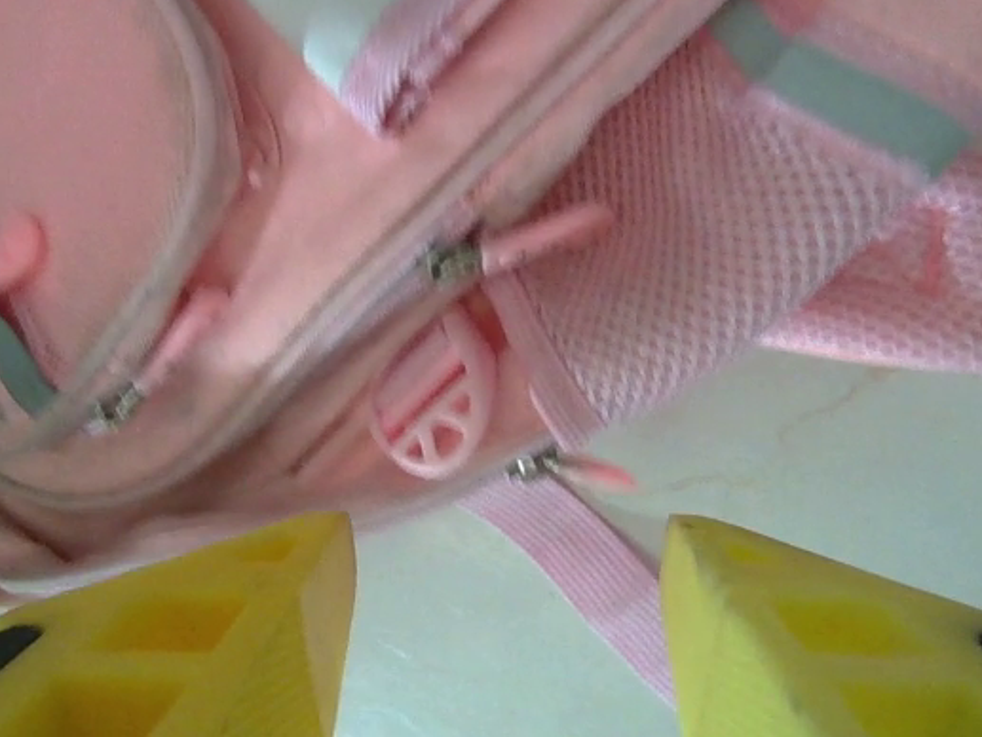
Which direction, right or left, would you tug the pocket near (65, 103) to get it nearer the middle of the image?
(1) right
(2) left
1
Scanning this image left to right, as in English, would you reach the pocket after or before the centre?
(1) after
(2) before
2
